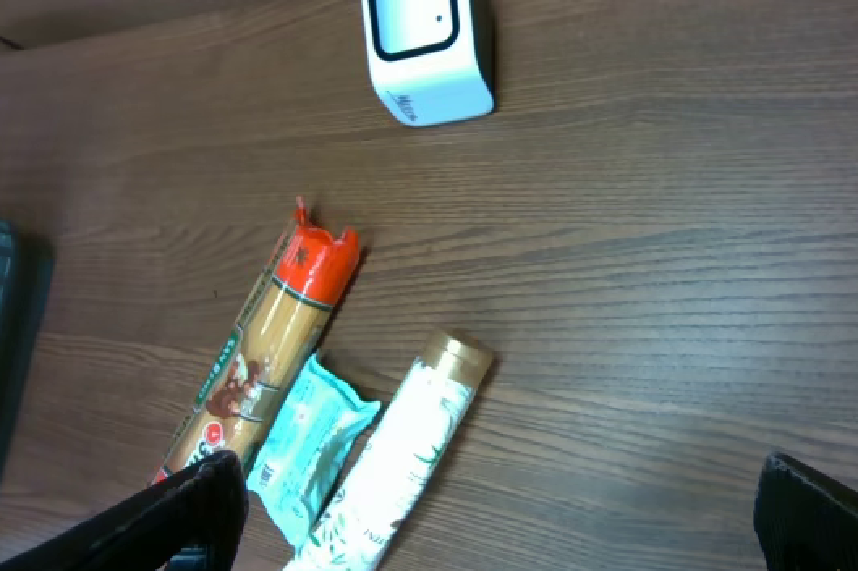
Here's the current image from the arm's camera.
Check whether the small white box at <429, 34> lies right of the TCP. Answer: no
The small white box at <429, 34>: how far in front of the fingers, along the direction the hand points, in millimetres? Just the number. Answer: 358
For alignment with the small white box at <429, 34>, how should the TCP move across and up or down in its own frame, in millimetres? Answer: left by 54; up by 82
